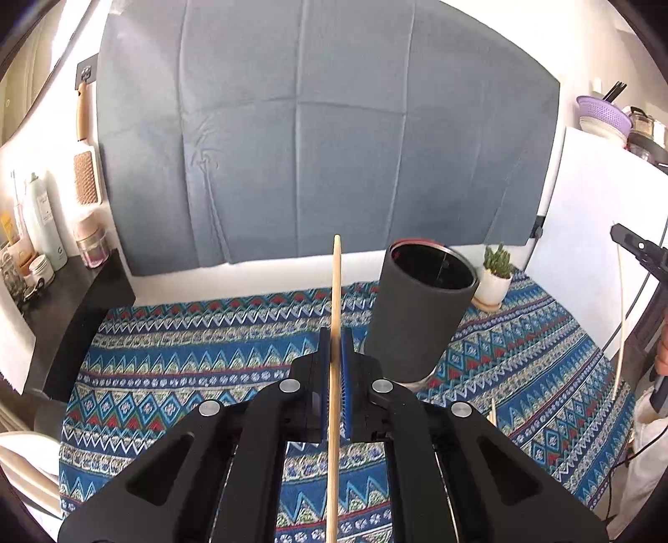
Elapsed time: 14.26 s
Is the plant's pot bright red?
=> No, it's white.
How far is the dark cylindrical holder at pixel x=421, y=309 from the surface at x=329, y=156? Give it in metres. Leave out the unit.
=> 0.324
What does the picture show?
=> A black gripper holds a thin wooden stick over a table with a blue patterned cloth, a dark cylindrical container and a small potted plant.
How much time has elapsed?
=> 14.26 s
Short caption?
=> Gripper holding a wooden stick
Would the patterned cloth at pixel x=188, y=354 be more than 0.7 m from the camera in this shot? Yes or no?
=> No.
What's the z-distance of the dark cylindrical holder at pixel x=421, y=309 from the camera? Give it in metres. Leave out the unit.
=> 0.232
